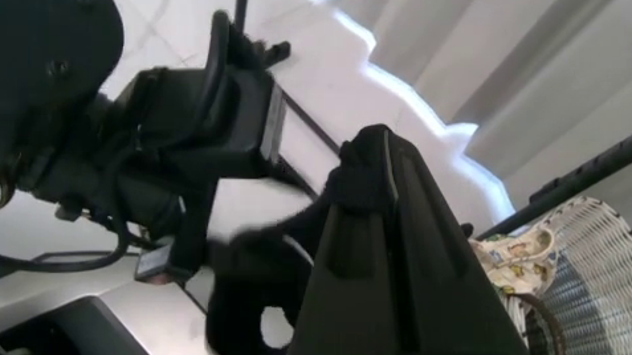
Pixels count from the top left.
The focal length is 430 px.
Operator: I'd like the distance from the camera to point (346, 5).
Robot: Approx. 1.291 meters
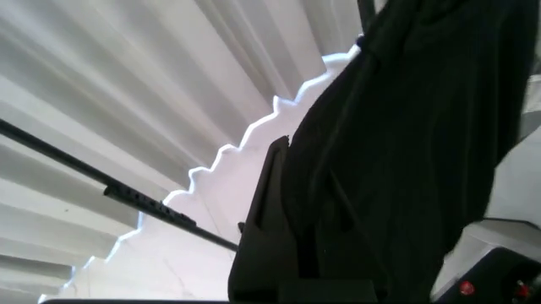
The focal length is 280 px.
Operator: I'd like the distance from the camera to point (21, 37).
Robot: Approx. 0.729 meters
